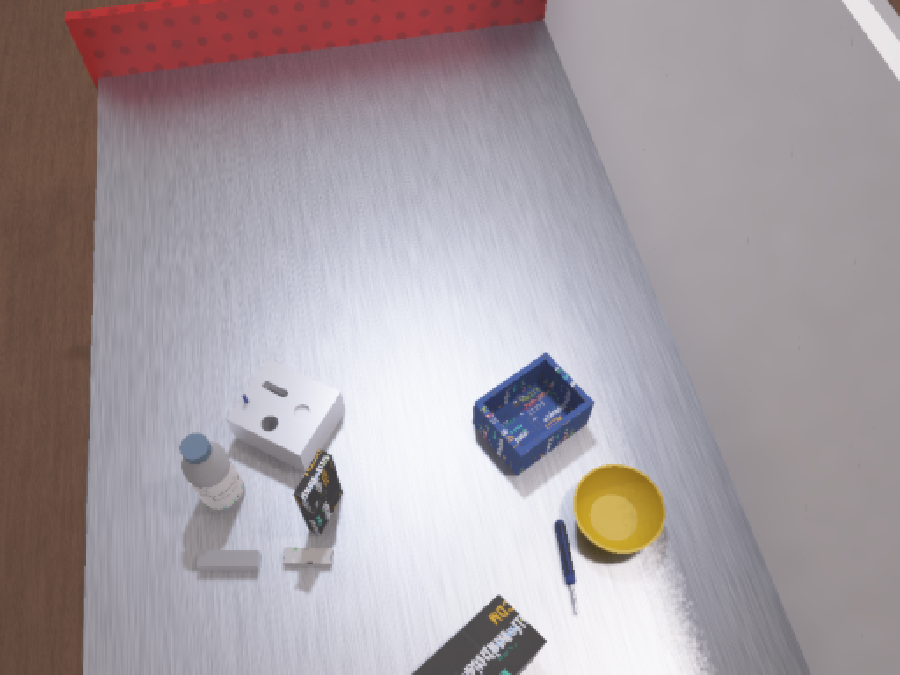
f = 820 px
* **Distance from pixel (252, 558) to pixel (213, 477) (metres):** 0.108
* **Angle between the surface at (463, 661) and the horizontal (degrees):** 26
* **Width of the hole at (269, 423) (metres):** 0.021
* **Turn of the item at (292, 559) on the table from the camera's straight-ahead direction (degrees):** 89
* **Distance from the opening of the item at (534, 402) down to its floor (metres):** 0.051
